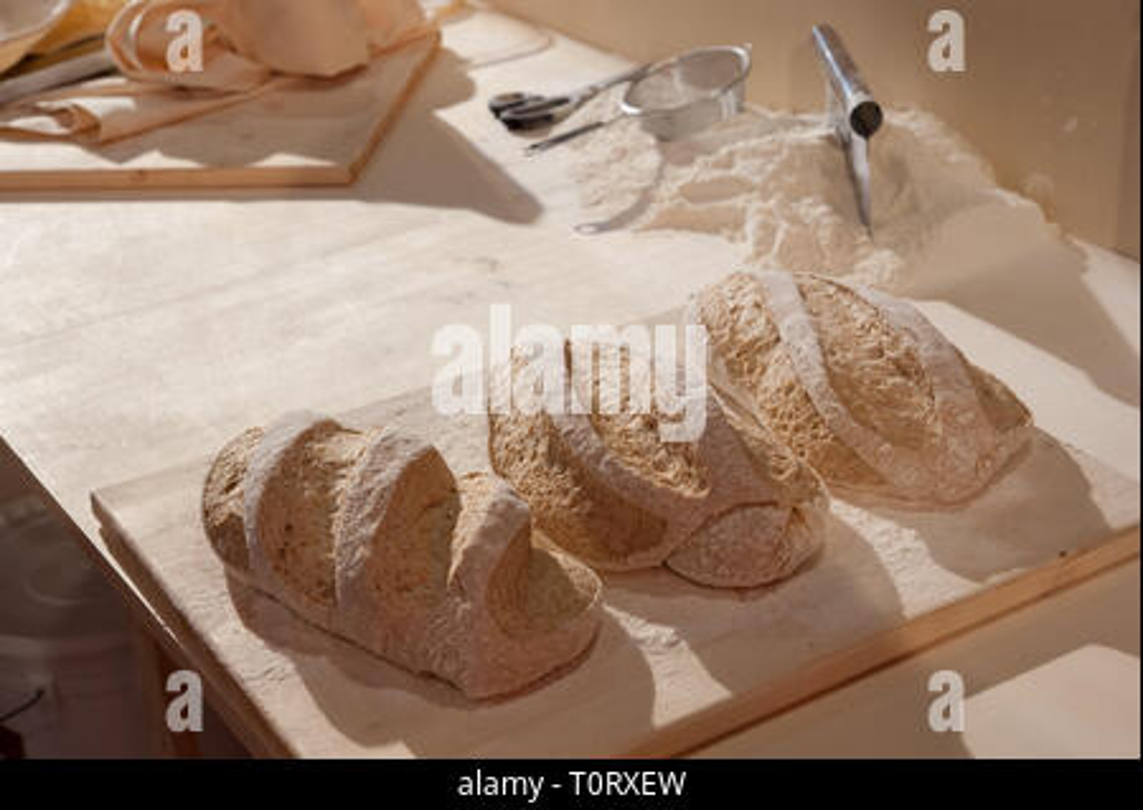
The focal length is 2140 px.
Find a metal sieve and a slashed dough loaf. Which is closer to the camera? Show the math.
Metal sieve: pixel (679, 95), depth ≈ 174.4 cm
Slashed dough loaf: pixel (397, 552), depth ≈ 117.2 cm
Compare the depths: 117.2 < 174.4
Closer: slashed dough loaf
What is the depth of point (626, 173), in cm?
176.1
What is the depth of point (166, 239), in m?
1.732
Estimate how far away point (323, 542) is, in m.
1.203
